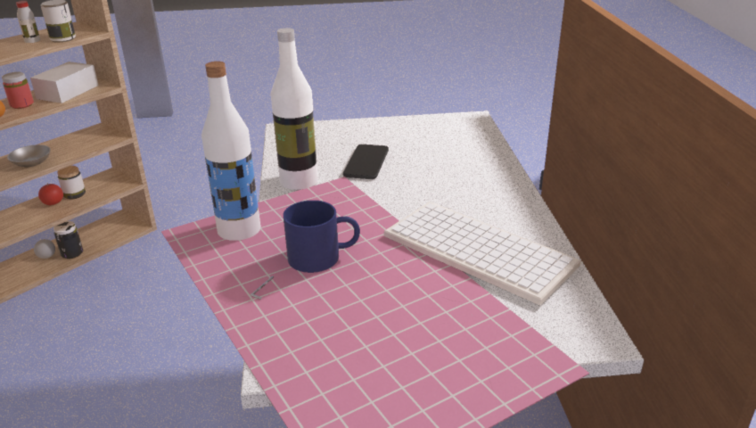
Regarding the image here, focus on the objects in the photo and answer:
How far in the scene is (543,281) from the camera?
1033mm

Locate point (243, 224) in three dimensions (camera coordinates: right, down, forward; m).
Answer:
(-0.229, 0.018, 1.165)

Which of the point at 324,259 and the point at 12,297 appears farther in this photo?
the point at 12,297

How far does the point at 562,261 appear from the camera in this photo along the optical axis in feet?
3.529

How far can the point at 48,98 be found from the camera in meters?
2.127

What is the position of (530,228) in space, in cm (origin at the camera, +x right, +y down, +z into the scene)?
(26.8, 2.6, 119.6)

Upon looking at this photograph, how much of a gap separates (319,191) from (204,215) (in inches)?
55.04

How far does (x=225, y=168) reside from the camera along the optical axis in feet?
3.625

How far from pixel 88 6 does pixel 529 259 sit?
68.29 inches

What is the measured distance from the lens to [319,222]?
3.732 feet

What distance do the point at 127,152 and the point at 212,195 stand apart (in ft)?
4.572

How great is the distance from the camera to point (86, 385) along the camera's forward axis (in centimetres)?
184.7

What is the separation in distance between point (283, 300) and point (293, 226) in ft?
0.372

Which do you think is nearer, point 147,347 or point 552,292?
point 552,292

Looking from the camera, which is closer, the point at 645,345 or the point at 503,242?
the point at 503,242

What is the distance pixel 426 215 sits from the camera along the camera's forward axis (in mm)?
1204

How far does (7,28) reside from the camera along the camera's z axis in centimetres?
490.3
